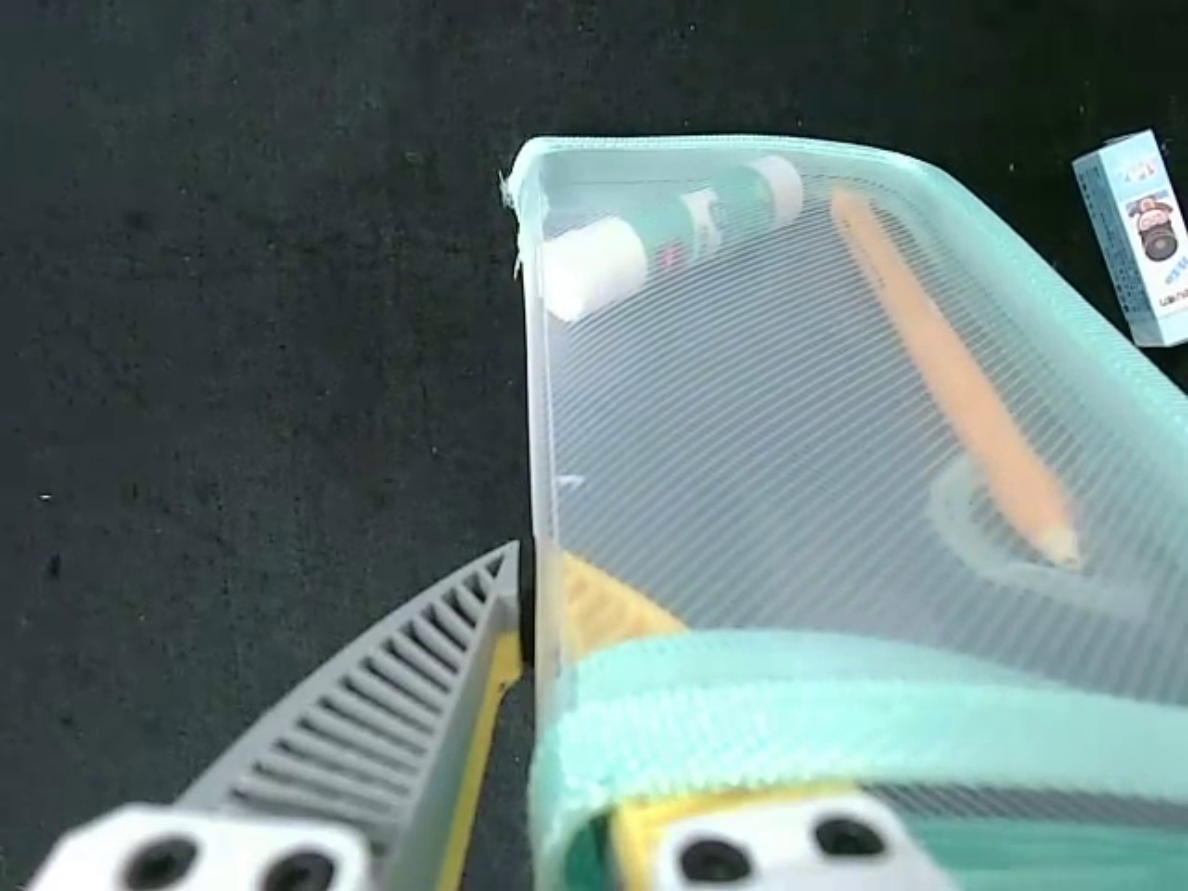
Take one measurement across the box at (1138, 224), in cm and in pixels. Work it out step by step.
Real size ≈ 6.1 cm
Edge pixels: (1111, 142), (1178, 345)
Size in pixels = sqrt((1178 - 1111)^2 + (345 - 142)^2) = 214 px
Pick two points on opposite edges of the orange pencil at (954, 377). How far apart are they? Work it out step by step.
Real size ≈ 1.3 cm
Edge pixels: (930, 393), (976, 365)
Size in pixels = sqrt((976 - 930)^2 + (393 - 365)^2) = 54 px
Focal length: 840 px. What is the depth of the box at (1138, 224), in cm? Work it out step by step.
Distance from the camera = focal length * real size / size in pixels = 840 * 6.1 / 214 = 23.9 cm
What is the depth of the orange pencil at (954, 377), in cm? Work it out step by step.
Distance from the camera = focal length * real size / size in pixels = 840 * 1.3 / 54 = 20.2 cm
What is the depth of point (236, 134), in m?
0.272
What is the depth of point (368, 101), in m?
0.268
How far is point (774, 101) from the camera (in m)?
0.260
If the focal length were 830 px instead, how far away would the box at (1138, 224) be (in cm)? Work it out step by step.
Distance from the camera = focal length * real size / size in pixels = 830 * 6.1 / 214 = 23.7 cm
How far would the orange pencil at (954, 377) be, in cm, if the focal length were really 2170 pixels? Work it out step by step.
Distance from the camera = focal length * real size / size in pixels = 2170 * 1.3 / 54 = 52.2 cm
